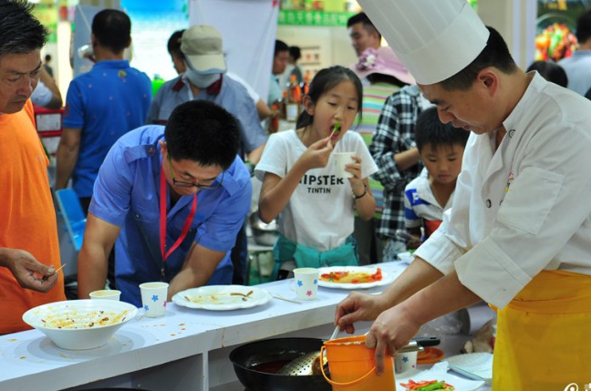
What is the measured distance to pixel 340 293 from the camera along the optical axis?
243 centimetres

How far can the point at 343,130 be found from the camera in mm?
3075

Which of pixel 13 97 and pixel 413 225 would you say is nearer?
pixel 13 97

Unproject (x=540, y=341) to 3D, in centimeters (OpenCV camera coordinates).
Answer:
(58, 34, 182)

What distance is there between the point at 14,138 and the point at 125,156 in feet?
1.33

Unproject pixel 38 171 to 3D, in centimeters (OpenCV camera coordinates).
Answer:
(-76, -7, 229)

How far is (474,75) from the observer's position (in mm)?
1668

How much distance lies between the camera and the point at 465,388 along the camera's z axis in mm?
2314

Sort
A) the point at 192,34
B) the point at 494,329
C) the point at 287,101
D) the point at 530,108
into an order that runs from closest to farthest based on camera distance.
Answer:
the point at 530,108 < the point at 494,329 < the point at 192,34 < the point at 287,101

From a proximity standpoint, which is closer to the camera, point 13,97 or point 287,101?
point 13,97

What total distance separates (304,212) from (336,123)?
1.26ft

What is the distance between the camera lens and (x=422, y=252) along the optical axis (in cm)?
201

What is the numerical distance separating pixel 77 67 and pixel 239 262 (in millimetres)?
2244

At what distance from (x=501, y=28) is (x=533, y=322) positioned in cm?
539

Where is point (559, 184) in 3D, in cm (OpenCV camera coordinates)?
(55, -2, 160)

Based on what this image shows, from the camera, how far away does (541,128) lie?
1.67 metres

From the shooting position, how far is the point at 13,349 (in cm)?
186

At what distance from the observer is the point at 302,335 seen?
245 cm

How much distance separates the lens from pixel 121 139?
257cm

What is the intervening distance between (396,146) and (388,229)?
0.43 metres

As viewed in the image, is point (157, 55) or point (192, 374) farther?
point (157, 55)

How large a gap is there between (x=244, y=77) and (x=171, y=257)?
10.3 ft

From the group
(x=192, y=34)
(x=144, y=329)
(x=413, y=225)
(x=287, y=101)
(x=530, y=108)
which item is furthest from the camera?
(x=287, y=101)
